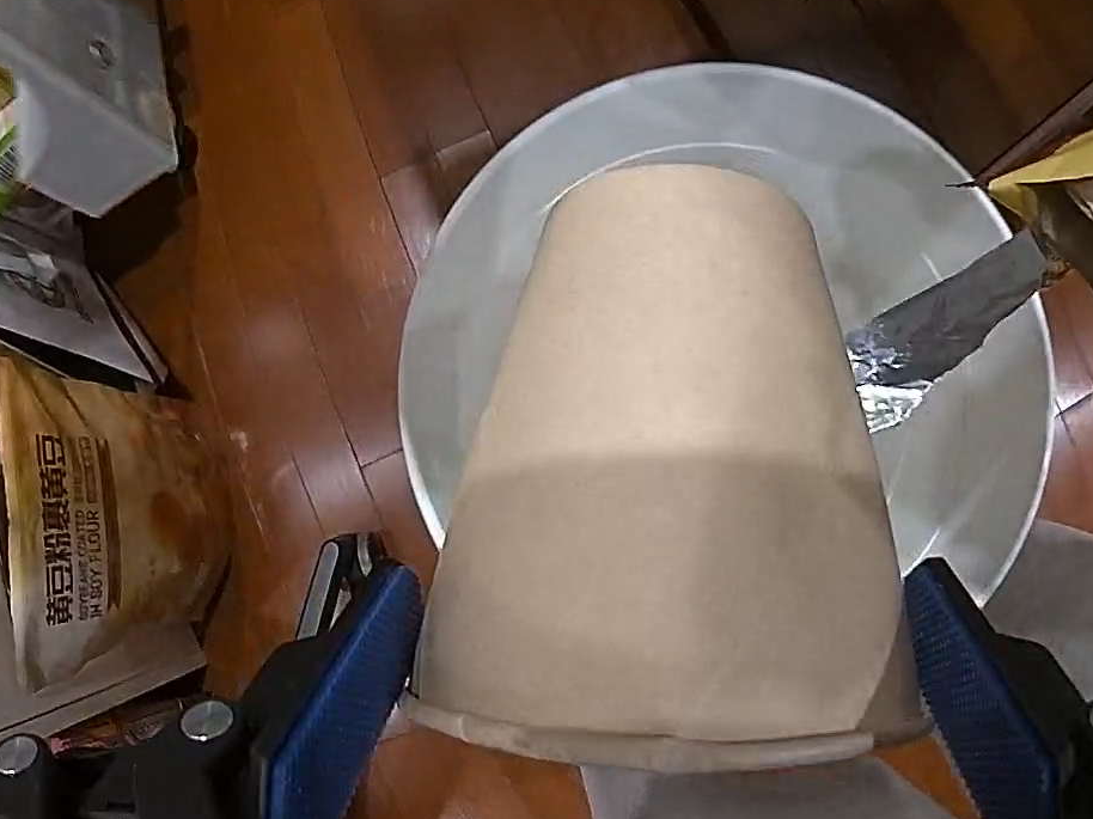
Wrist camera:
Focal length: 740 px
Sweeping sideways from the photo's centre, which direction gets you to the flour bag at pixel (103,517) before you hit the edge, left or right? Answer in JSON. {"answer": "left"}
Mirror this picture across its vertical midline: is the flour bag at pixel (103,517) now left or right of centre? Answer in JSON. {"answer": "right"}
